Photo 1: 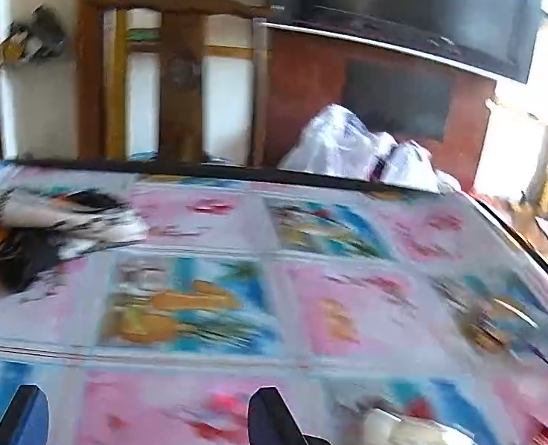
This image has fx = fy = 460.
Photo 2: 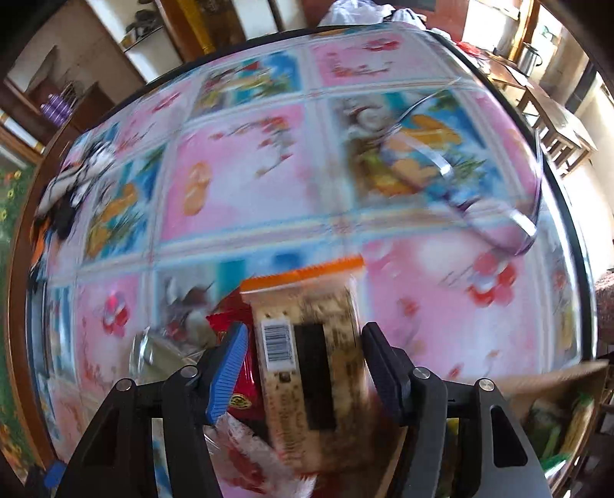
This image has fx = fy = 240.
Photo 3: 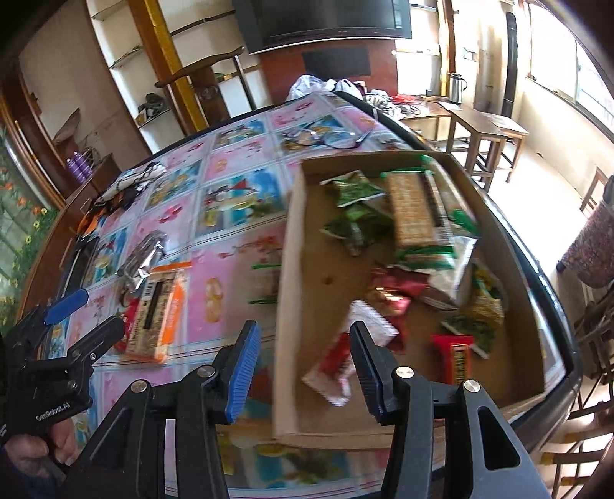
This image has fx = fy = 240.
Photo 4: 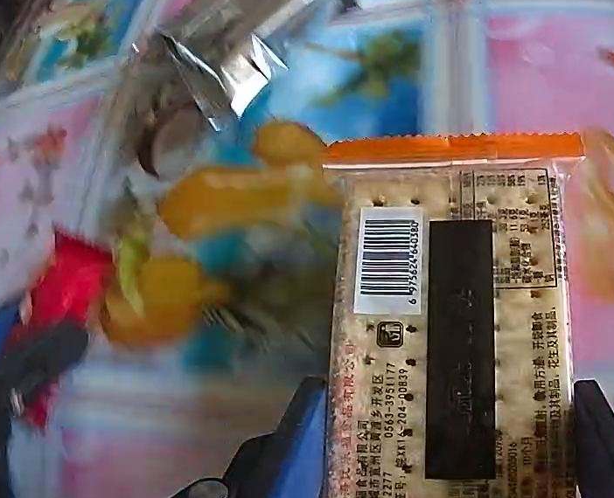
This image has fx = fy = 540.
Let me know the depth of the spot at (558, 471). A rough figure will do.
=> about 0.09 meters
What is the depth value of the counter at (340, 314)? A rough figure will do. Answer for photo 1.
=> about 0.36 meters
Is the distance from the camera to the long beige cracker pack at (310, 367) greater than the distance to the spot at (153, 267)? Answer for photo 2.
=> no
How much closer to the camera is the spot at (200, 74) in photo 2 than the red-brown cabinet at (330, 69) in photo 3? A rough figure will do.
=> 1.01 meters
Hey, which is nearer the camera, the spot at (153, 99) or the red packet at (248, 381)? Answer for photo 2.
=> the red packet at (248, 381)
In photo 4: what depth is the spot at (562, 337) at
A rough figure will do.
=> about 0.10 meters
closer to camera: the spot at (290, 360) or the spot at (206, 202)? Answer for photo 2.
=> the spot at (290, 360)
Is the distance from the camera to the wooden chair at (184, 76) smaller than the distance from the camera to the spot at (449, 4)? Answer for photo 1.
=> yes
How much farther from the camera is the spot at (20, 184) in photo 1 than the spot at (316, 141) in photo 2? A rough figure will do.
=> 0.32 meters
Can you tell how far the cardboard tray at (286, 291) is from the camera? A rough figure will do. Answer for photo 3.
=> about 0.19 meters
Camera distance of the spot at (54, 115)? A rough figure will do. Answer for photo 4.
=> about 0.25 meters
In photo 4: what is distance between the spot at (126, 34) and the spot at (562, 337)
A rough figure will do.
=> about 0.24 meters
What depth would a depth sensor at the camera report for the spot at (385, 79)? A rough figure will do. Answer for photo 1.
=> about 1.68 meters
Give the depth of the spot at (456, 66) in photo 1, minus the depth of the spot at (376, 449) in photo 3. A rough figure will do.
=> 1.63 meters
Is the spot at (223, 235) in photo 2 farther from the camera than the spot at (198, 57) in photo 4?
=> no
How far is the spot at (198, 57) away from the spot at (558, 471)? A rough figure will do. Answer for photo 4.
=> about 0.17 meters
